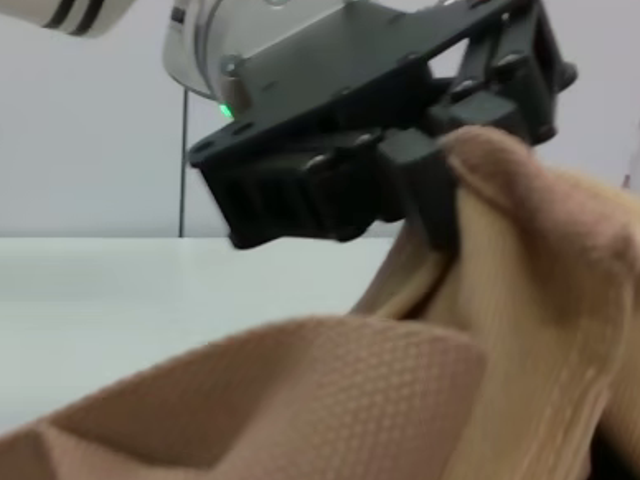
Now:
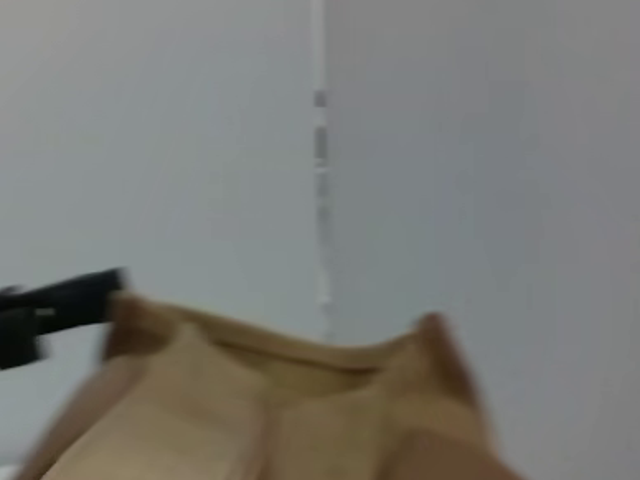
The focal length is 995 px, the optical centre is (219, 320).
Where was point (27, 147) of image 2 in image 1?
out of view
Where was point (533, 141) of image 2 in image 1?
out of view
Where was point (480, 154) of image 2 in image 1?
out of view
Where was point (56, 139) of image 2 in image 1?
out of view
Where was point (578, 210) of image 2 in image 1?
out of view
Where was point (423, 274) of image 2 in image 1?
out of view
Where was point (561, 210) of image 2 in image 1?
out of view
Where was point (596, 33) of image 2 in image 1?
out of view
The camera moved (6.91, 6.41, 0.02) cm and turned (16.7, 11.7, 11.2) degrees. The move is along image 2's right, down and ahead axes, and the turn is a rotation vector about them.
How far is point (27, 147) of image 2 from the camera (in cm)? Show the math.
Match in image 1: out of view, so can't triangulate
Depth: about 83.1 cm
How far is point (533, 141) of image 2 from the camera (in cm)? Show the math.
Match in image 1: out of view, so can't triangulate
Depth: about 69.6 cm
